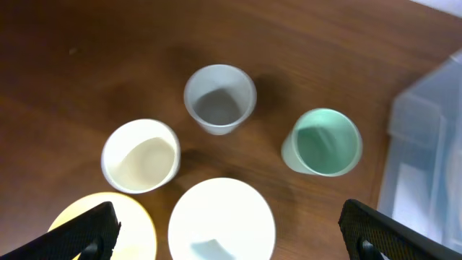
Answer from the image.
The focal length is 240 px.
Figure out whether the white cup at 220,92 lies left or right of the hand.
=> left
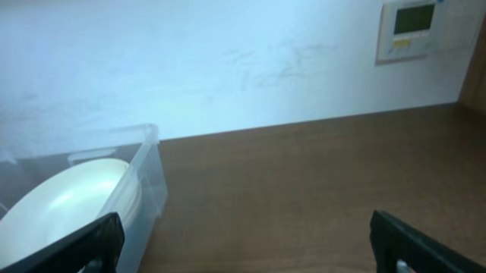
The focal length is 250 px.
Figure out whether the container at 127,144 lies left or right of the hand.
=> left
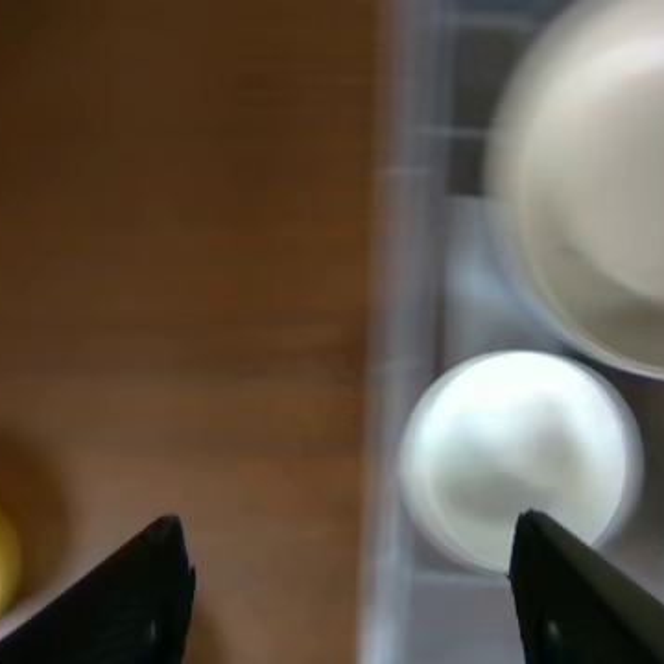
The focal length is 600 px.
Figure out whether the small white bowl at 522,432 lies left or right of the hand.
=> right
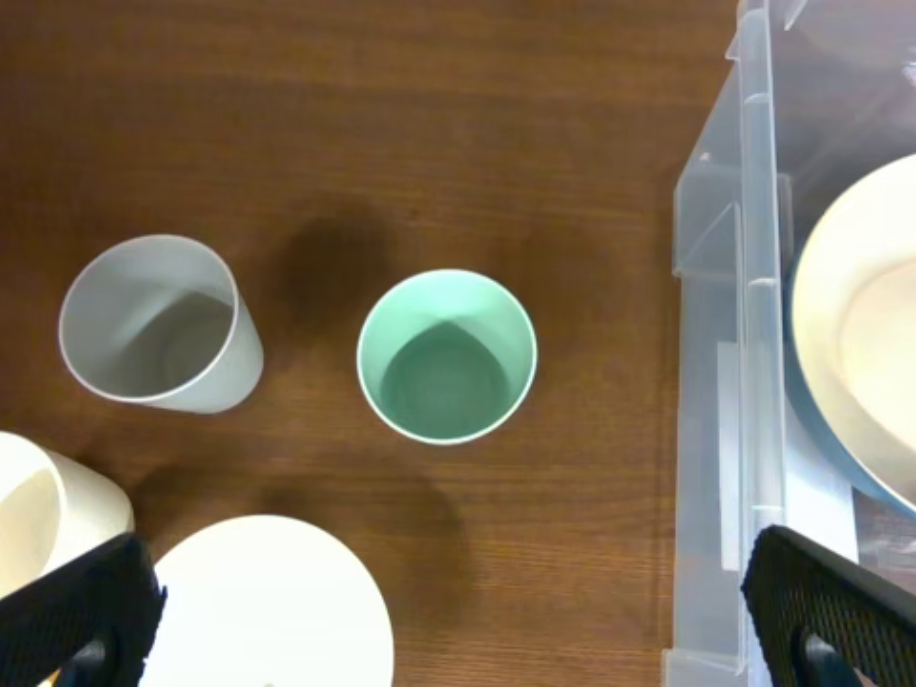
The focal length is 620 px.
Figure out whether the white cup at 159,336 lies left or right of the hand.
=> left
